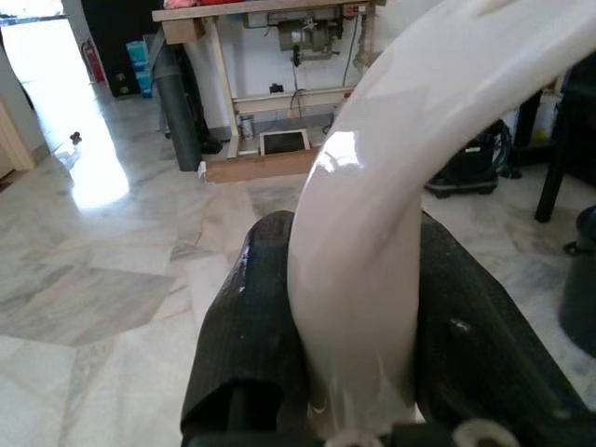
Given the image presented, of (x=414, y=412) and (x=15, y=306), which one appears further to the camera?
(x=15, y=306)

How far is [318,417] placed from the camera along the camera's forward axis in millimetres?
67

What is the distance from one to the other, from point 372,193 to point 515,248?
122.7cm

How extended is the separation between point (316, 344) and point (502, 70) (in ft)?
0.182

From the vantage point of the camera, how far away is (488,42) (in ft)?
0.210

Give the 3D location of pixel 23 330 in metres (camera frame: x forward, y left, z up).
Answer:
(0.986, 0.723, -0.294)

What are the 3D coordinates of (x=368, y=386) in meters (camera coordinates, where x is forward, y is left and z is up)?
(0.063, -0.012, -0.028)

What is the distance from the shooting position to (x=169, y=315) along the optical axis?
984 mm

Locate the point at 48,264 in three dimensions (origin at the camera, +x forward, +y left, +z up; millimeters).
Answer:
(1223, 816, -152)

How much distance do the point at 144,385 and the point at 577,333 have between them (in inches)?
38.34

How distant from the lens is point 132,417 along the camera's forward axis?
0.771m

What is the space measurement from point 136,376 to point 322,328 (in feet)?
3.048

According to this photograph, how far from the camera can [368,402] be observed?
0.064 m

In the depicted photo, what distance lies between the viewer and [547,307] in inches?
36.28

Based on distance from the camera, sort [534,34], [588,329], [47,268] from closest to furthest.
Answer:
[534,34] < [588,329] < [47,268]

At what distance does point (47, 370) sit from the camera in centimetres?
87.7

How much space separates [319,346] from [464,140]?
47mm

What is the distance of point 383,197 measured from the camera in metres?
0.073

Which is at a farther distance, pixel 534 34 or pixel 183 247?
pixel 183 247

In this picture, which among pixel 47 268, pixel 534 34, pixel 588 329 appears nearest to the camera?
pixel 534 34

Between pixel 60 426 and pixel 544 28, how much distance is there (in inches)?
39.27

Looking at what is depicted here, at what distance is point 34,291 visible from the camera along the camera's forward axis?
3.666 feet

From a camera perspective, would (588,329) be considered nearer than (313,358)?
No
